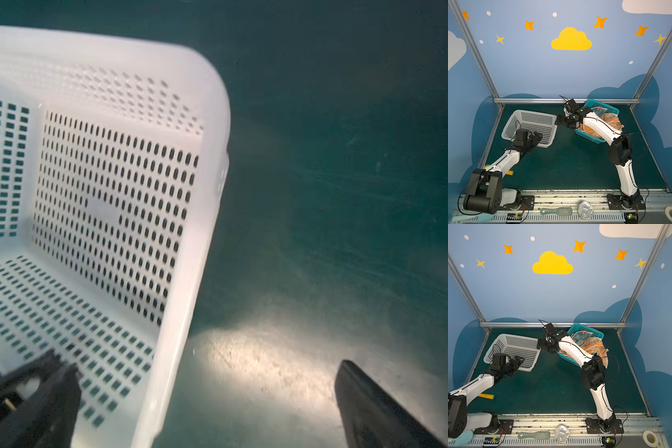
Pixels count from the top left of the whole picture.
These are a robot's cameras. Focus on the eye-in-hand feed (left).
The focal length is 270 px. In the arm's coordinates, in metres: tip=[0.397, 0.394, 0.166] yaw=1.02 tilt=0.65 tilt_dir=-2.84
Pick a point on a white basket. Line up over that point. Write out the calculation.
White basket: pixel (71, 51)
Where the gripper would land: (286, 283)
Offset right in the picture ~ -0.108 m
Offset up in the picture ~ 0.149 m
Picture right, in the arm's axes = (cos(yaw), sin(yaw)) = (cos(1.02), sin(1.02)) = (0.523, 0.852)
Picture up, in the arm's axes = (-sin(yaw), cos(yaw)) = (-0.852, 0.523)
Move = offset right * picture right + offset up * picture up = -0.108 * (0.523, 0.852) + 0.149 * (-0.852, 0.523) = (-0.183, -0.014) m
New position = tip + move = (0.397, 0.394) + (-0.183, -0.014) = (0.214, 0.380) m
Length of the move = sqrt((-0.183)**2 + (-0.014)**2) = 0.184 m
Lined up to begin with (within 0.02 m)? 0.184 >= 0.02, so no
